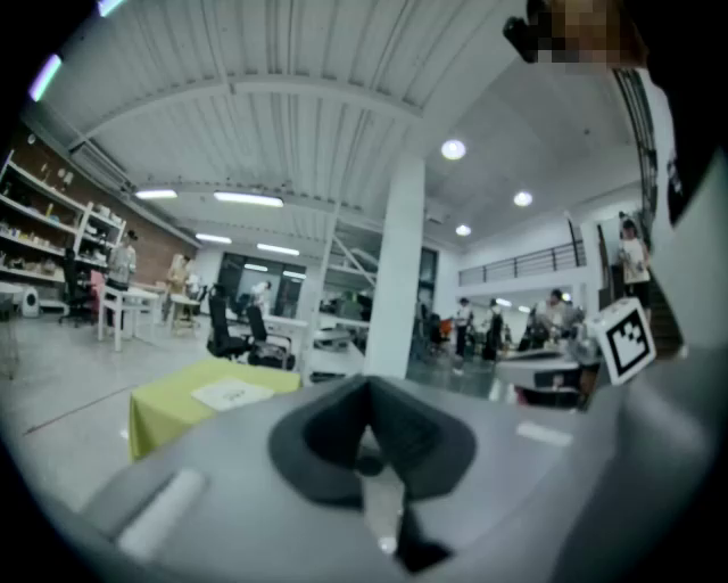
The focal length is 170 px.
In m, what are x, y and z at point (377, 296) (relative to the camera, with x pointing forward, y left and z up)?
(1.309, -0.088, -0.025)

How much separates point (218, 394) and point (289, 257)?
506.0 cm

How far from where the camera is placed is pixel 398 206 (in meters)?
1.276

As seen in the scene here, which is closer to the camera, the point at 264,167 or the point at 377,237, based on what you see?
the point at 377,237

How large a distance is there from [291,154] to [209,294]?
1.966 metres

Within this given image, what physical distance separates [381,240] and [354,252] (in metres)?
0.369

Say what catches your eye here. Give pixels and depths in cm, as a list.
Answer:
- bag (233, 394): 54.4 cm

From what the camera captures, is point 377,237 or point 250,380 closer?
point 250,380

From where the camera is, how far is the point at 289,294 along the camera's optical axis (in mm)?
4984

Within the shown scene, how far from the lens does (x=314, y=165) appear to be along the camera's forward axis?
192.7 cm

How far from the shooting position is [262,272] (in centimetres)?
482.9

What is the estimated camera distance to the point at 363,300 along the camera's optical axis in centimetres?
152.9

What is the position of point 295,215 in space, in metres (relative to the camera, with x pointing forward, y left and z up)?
(3.325, 1.501, 1.658)

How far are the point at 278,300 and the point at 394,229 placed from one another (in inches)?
185.89

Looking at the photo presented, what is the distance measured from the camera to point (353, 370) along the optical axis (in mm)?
1340

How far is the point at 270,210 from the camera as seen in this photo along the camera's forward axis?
10.326 feet

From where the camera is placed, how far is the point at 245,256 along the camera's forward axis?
15.364 ft

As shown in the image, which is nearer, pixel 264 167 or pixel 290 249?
pixel 264 167
